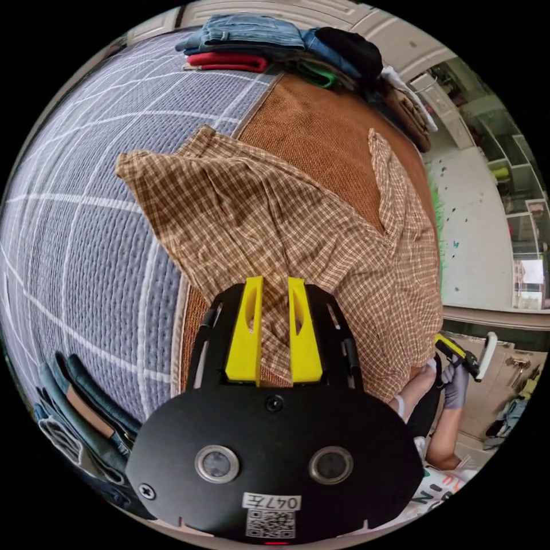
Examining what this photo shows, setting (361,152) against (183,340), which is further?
(361,152)

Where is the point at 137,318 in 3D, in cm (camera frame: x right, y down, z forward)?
(-24.2, 6.8, 21.3)

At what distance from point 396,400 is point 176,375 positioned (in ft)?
2.22

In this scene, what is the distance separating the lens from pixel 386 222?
1.262 feet

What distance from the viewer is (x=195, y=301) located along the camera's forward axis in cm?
24.6

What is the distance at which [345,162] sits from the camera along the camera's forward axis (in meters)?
0.36

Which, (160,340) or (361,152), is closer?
(160,340)

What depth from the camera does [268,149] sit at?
29.2 cm

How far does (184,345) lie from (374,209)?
0.56m

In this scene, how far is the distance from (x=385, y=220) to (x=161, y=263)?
554mm

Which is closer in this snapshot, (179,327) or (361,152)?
(179,327)

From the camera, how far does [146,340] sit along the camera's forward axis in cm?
21.5

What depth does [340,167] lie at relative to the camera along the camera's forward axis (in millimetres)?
355

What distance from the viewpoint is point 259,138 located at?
0.936ft

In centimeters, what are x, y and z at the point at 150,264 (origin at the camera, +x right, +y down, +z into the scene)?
(-21.3, -2.6, 22.4)

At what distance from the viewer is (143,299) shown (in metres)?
0.22

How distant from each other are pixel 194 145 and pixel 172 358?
0.41 meters
